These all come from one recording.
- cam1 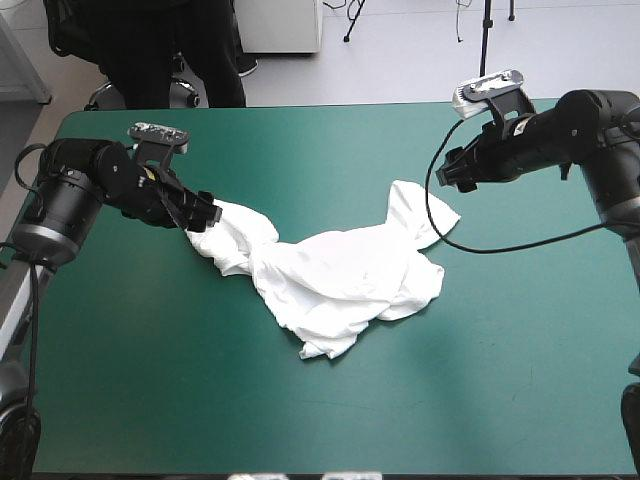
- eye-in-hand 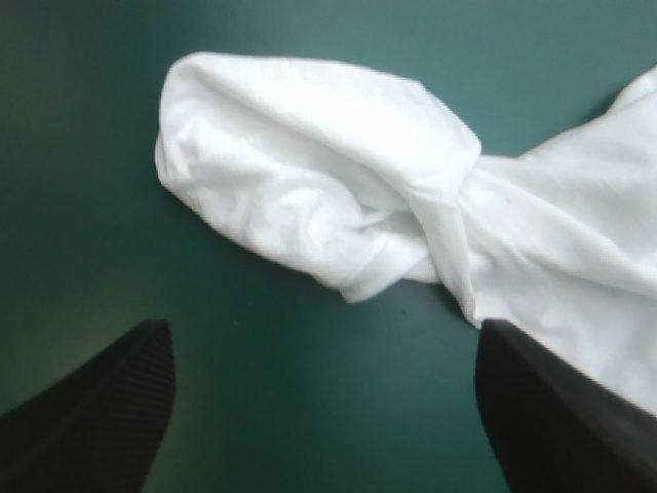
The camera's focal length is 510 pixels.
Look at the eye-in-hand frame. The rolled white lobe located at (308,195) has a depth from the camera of 11.2 in.
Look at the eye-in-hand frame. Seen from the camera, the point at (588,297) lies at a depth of 11.3 in.
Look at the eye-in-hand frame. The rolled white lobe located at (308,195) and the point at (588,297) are 6.6 in apart.
